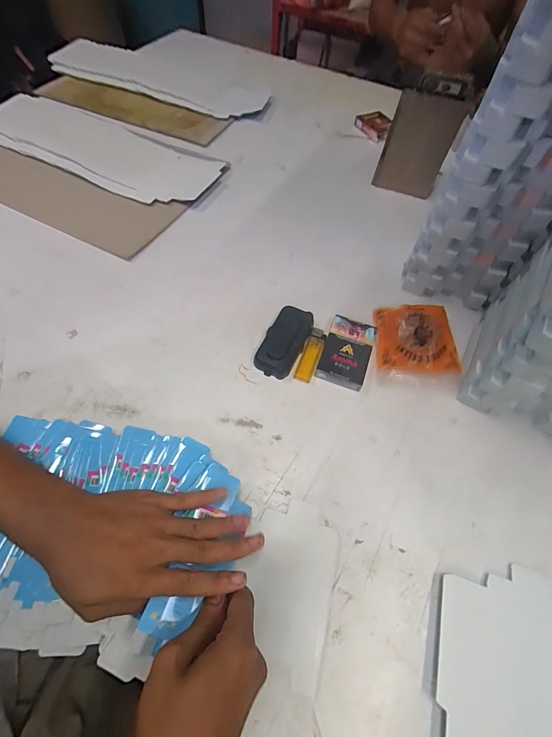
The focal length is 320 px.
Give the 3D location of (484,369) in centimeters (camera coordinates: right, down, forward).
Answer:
(24.3, 0.1, 37.7)

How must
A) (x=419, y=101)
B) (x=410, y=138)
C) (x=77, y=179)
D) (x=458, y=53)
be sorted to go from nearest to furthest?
(x=419, y=101), (x=410, y=138), (x=77, y=179), (x=458, y=53)

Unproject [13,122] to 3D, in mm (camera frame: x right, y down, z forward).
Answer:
(-517, -483, 637)

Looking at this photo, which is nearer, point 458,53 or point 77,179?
point 77,179

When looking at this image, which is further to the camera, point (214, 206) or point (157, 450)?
point (214, 206)

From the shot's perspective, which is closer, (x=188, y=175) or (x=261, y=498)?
(x=261, y=498)

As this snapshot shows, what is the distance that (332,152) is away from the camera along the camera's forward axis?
2.280ft

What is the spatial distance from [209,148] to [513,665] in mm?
853

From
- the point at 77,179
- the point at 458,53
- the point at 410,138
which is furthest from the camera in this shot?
the point at 458,53

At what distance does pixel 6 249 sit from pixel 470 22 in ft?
3.192

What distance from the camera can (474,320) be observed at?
0.501 meters

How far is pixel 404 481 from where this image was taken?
1.208ft

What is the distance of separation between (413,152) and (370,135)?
0.198 metres

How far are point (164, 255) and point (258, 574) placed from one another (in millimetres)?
459

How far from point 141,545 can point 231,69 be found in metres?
1.038

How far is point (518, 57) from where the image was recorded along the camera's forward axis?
0.277 meters

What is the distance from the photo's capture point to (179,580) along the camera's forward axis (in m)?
0.257

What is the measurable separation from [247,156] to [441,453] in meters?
0.626

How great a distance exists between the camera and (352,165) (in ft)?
2.171

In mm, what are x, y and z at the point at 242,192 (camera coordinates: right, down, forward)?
(-64, -339, 623)

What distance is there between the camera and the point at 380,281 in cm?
51.3

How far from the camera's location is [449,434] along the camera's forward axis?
15.68 inches

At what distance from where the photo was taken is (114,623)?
27.1 centimetres
